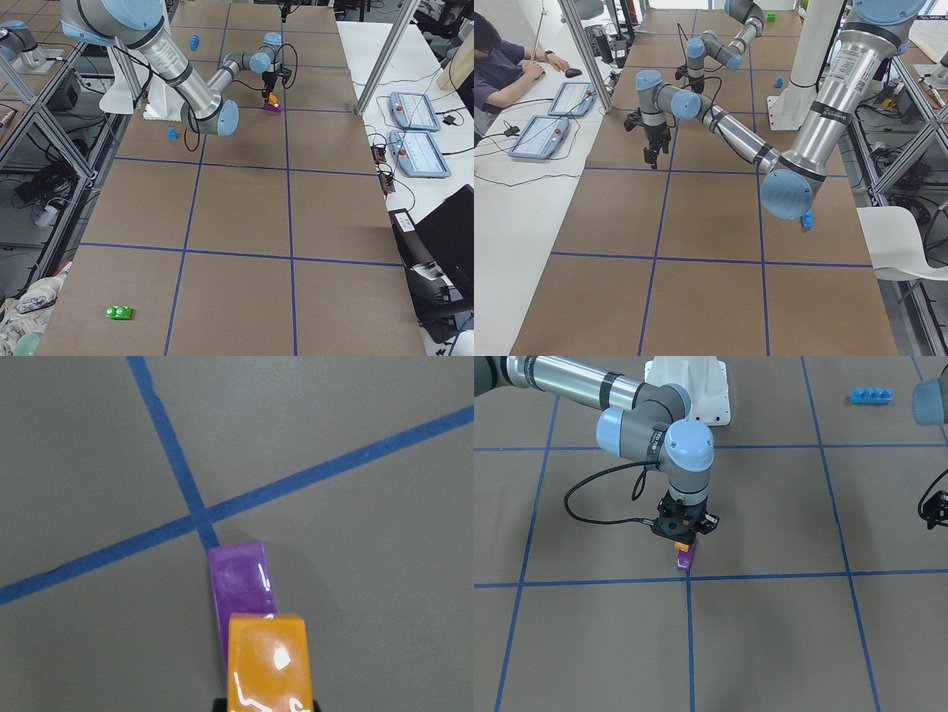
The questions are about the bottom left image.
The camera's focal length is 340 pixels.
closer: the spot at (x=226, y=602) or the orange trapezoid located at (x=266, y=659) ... orange trapezoid located at (x=266, y=659)
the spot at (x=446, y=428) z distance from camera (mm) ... 212
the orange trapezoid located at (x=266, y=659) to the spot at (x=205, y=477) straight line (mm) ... 115
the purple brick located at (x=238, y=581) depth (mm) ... 185
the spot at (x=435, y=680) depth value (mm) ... 208
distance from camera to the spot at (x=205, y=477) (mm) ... 210
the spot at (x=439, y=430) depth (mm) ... 212
